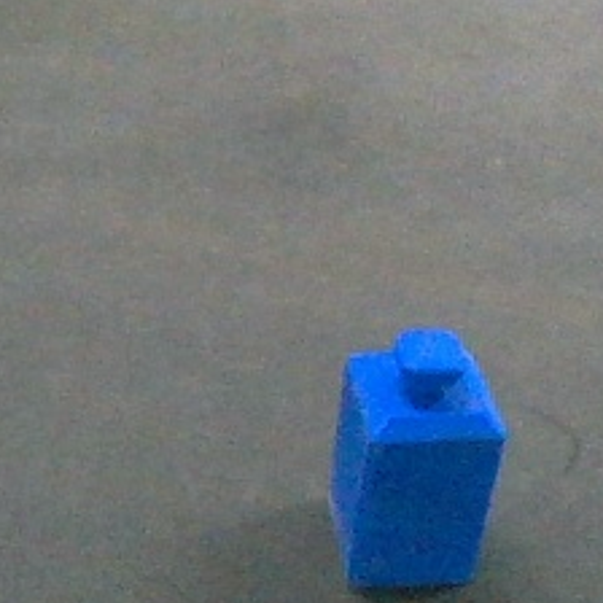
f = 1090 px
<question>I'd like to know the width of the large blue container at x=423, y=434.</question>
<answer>approximately 5.8 centimetres</answer>
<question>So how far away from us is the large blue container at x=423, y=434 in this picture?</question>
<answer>approximately 34.7 centimetres</answer>
